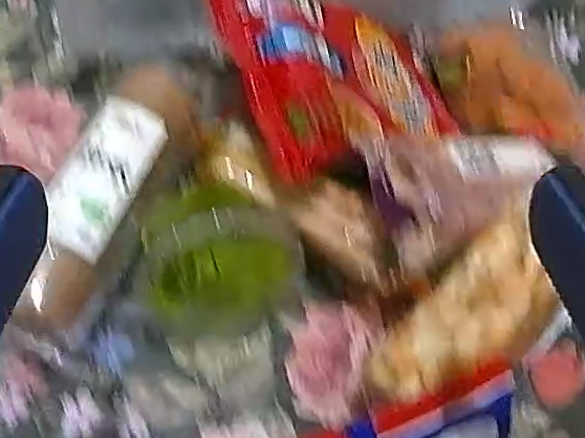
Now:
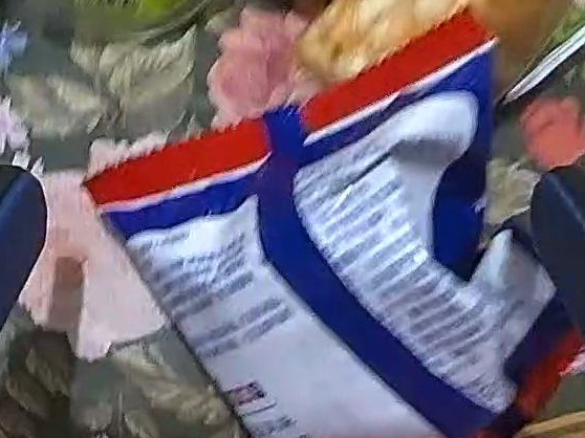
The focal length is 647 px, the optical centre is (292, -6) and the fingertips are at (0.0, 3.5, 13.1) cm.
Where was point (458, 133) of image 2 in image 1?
out of view
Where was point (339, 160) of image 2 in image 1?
out of view
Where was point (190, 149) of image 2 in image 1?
out of view
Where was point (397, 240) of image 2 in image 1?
out of view
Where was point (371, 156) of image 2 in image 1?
out of view
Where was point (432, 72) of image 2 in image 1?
[469, 399]
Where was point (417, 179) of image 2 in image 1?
out of view
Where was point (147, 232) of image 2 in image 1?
out of view
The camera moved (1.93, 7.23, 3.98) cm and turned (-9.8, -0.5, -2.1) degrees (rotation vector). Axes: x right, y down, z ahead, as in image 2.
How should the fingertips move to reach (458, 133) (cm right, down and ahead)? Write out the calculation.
Match in image 1: out of view, so can't triangulate
Estimated depth ≈ 11.9 cm
Right of the camera ≈ 3.2 cm
Down from the camera ≈ 2.7 cm
From the fingertips = (right, down, depth) - fingertips = (3.2, 2.7, 11.9) - (0.0, 3.5, 13.1) = (3.2, -0.8, -1.2) cm
If I closed now, would that point be between the fingertips? maybe
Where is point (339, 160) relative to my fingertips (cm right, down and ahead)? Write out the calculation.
Match in image 1: out of view, so can't triangulate
Estimated depth ≈ 12.2 cm
Right of the camera = (x - centre x) * depth / focal length = (339 - 292) * 12.2 / 647 = 0.9 cm
Down from the camera = (y - centre y) * depth / focal length = (160 - (-6)) * 12.2 / 647 = 3.1 cm
From the fingertips = (right, down, depth) - fingertips = (0.9, 3.1, 12.2) - (0.0, 3.5, 13.1) = (0.9, -0.4, -0.9) cm
If I closed now, would that point be between the fingertips? yes
